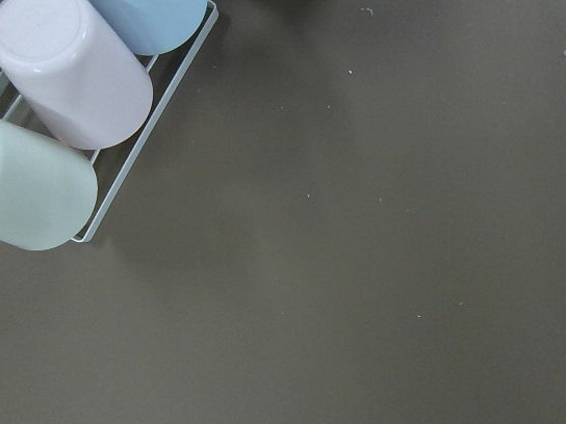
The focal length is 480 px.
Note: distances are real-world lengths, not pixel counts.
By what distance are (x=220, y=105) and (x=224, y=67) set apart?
3.3 cm

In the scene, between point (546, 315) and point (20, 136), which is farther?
point (546, 315)

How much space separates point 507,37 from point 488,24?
19 millimetres

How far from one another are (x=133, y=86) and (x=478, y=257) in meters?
0.29

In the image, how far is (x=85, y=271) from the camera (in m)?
0.40

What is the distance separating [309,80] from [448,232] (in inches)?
6.70

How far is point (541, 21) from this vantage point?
1.314ft

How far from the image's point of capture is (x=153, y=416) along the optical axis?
397 mm

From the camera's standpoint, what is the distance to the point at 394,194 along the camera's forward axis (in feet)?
1.31

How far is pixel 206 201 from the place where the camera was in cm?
40.1

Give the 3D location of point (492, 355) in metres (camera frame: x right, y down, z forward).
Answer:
(0.171, 0.117, 0.395)

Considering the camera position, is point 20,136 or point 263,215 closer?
point 20,136

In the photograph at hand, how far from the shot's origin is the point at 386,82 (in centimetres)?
40.1

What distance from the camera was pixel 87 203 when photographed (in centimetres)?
31.0

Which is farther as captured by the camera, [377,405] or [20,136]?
[377,405]

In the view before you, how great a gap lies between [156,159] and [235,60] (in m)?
0.11

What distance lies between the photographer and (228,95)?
402 millimetres

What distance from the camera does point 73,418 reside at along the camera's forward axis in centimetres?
39.8

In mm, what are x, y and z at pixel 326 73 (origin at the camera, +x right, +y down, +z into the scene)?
(36, -116, 402)

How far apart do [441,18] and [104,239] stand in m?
0.34

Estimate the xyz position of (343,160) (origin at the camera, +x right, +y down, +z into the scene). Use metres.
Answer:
(0.050, -0.043, 0.400)
